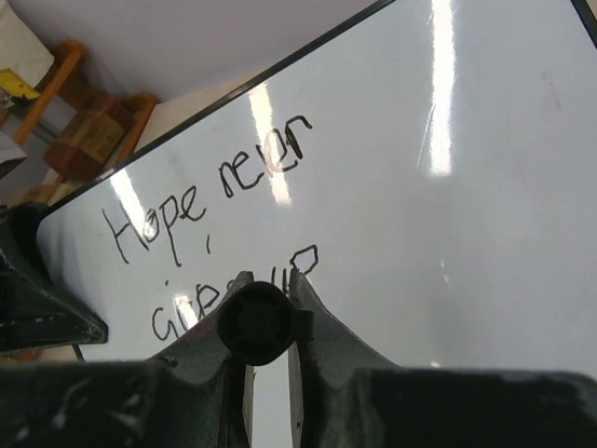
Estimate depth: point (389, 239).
23.9 centimetres
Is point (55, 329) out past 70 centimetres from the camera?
no
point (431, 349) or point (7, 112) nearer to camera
point (431, 349)
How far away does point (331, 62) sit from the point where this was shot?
24.7 centimetres
